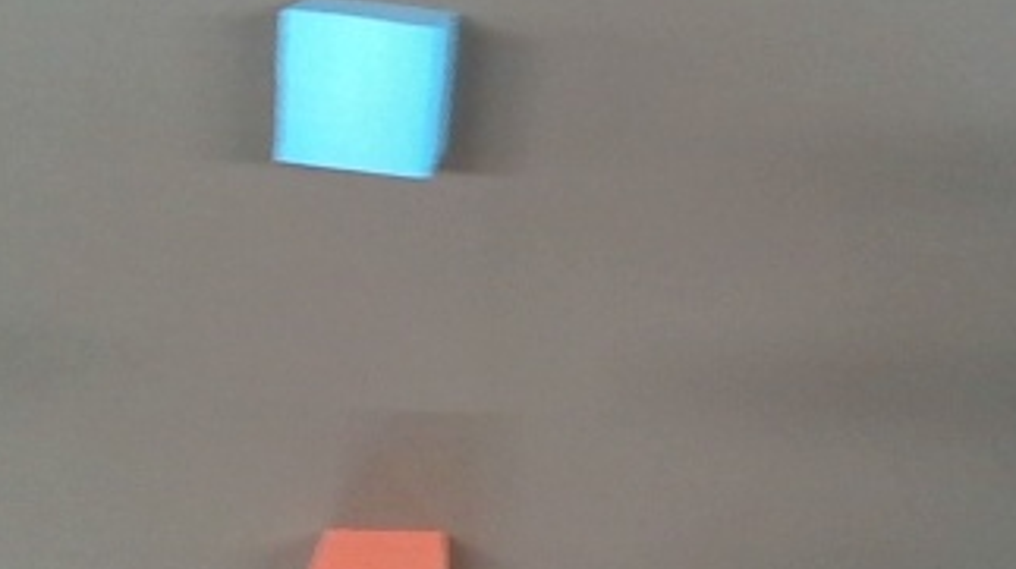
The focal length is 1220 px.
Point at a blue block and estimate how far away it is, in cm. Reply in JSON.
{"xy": [363, 70], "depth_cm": 47.3}
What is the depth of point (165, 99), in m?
0.540
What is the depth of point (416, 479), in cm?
60.4
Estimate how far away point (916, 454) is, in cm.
59.0
